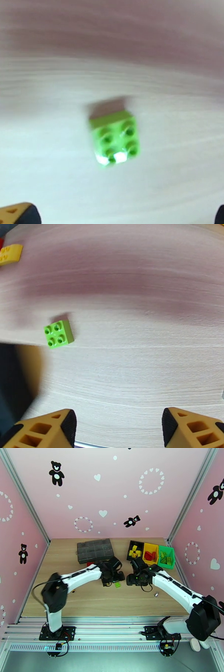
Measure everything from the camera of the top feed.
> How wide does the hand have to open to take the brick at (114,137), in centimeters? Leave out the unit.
3.2
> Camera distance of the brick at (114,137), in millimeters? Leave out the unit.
142
